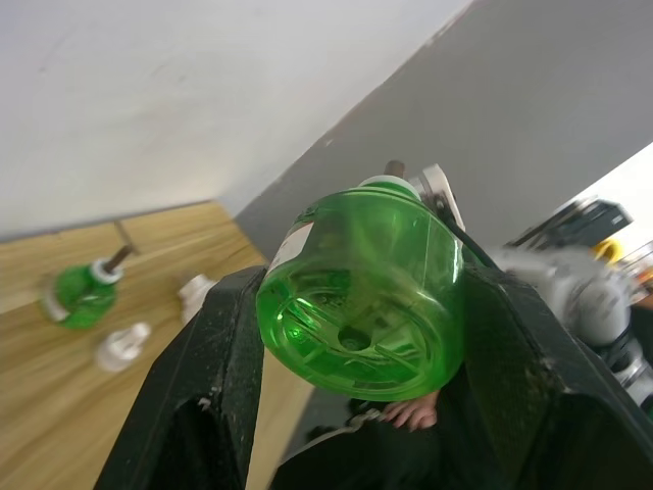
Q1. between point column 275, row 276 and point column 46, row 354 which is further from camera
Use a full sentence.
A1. Checking point column 275, row 276 against point column 46, row 354, the farther from the camera turns out to be point column 46, row 354.

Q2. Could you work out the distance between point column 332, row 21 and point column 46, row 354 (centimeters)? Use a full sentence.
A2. From point column 332, row 21 to point column 46, row 354 it is 37.0 centimeters.

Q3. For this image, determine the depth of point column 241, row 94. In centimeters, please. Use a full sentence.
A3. The distance between the camera and point column 241, row 94 comes out to 38.7 centimeters.

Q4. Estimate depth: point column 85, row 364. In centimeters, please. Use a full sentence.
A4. Point column 85, row 364 sits 29.6 centimeters from the camera.

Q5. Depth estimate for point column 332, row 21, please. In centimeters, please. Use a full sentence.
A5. In camera coordinates, point column 332, row 21 has a depth of 38.9 centimeters.

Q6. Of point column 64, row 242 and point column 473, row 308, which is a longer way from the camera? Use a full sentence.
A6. In this photo, of point column 64, row 242 and point column 473, row 308, the more distant one is point column 64, row 242.

